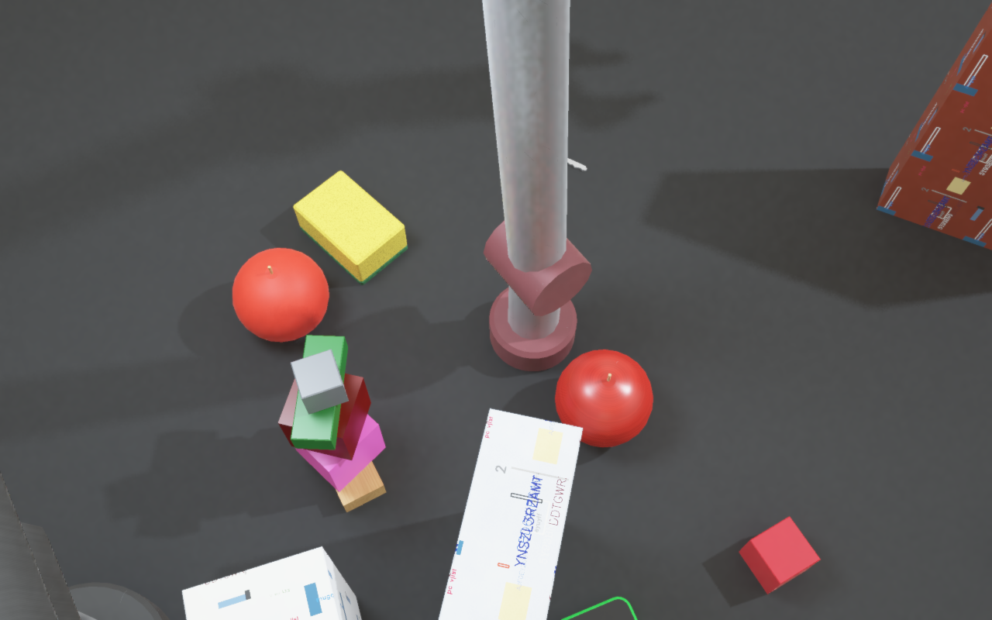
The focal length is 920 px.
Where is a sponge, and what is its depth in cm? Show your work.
Location: (351, 227)
Endpoints: (313, 191), (390, 262)
Span in the image = √((390 - 313)² + (262 - 191)²) = 105 px
Physical span ≈ 9.9 cm
Distance = focal length × physical span / span in the image = 920 × 9.9 / 105 = 86.7 cm
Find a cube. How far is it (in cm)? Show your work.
Location: (779, 555)
Endpoints: (752, 572), (803, 537)
Span in the image = √((803 - 752)² + (572 - 537)²) = 62 px
Physical span ≈ 4.9 cm
Distance = focal length × physical span / span in the image = 920 × 4.9 / 62 = 72.7 cm
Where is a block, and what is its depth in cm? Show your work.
Location: (319, 381)
Endpoints: (310, 356), (327, 407)
Span in the image = √((327 - 310)² + (407 - 356)²) = 54 px
Physical span ≈ 3.8 cm
Distance = focal length × physical span / span in the image = 920 × 3.8 / 54 = 64.7 cm
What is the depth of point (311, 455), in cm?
71.6
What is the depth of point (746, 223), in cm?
90.3
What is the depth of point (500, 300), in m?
0.82
